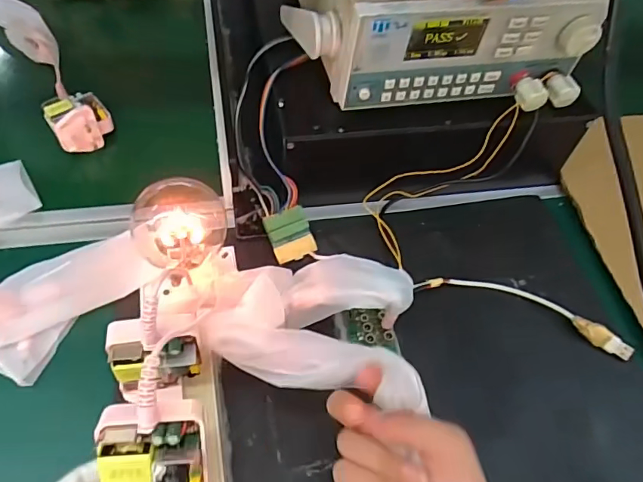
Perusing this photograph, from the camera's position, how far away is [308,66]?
1.515 feet

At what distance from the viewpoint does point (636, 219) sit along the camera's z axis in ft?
1.041

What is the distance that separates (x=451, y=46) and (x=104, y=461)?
0.384 metres

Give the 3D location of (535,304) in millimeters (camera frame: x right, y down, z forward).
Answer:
(196, 58, 457)

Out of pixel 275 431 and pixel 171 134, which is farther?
pixel 171 134

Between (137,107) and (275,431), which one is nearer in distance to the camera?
(275,431)

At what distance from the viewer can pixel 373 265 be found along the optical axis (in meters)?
0.388

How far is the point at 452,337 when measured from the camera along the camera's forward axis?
0.494 metres

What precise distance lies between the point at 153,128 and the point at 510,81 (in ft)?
1.874

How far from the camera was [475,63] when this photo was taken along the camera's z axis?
416mm

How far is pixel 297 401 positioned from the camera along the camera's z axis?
0.386 metres

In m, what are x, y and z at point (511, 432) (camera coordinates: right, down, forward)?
(0.175, 0.178, 0.458)

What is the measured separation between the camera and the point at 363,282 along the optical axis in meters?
0.380

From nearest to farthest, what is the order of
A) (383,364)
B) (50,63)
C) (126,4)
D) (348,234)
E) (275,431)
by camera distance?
(383,364) < (275,431) < (348,234) < (50,63) < (126,4)

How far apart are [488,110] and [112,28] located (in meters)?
0.623

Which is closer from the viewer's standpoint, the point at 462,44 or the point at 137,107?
the point at 462,44

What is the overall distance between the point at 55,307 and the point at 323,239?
0.252 m

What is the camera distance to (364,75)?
39.9 centimetres

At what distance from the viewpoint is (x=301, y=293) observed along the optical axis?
384 millimetres

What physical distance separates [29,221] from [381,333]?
0.361 m

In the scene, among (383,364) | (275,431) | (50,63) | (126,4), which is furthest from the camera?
(126,4)

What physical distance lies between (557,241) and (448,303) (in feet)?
0.413

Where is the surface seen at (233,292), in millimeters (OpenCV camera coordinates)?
(-68, 40, 367)
